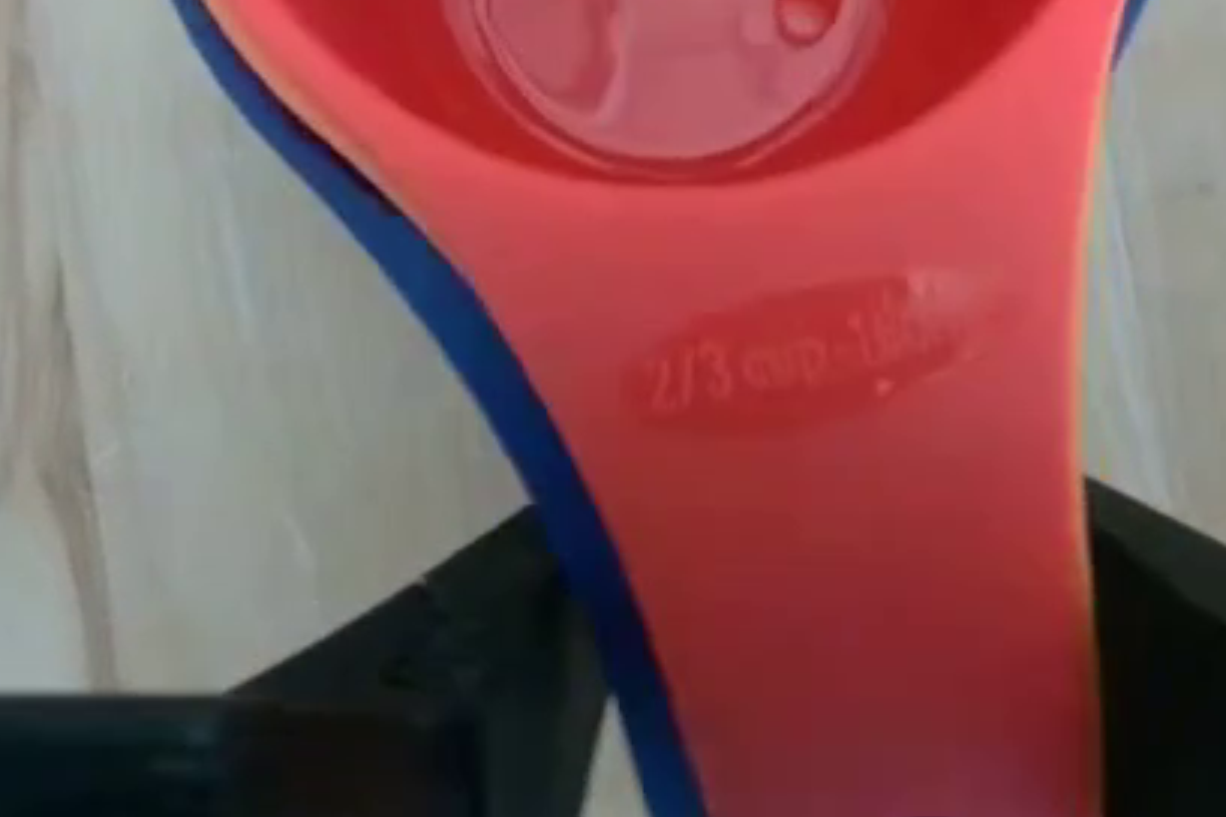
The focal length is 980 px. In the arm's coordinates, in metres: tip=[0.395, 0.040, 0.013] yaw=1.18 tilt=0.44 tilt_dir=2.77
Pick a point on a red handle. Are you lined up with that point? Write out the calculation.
Red handle: at (866, 596)
Going straight down, the gripper lands at: (813, 497)
Error right in the image ≈ 0.001 m
Error up in the image ≈ -0.004 m
Image right, in the arm's axes = (cos(yaw), sin(yaw)) = (cos(1.18), sin(1.18)) = (0.381, 0.925)
Image up, in the arm's axes = (-sin(yaw), cos(yaw)) = (-0.925, 0.381)
Move = error right * image right + error up * image up = 0.001 * (0.381, 0.925) + (-0.004) * (-0.925, 0.381) = (0.004, -0.001) m
Target = tip + move = (0.395, 0.040) + (0.004, -0.001) = (0.399, 0.039) m
Distance to move = sqrt(0.004^2 + (-0.001)^2) = 0.004 m
Lined up (within 0.02 m)? 0.004 < 0.02, so yes
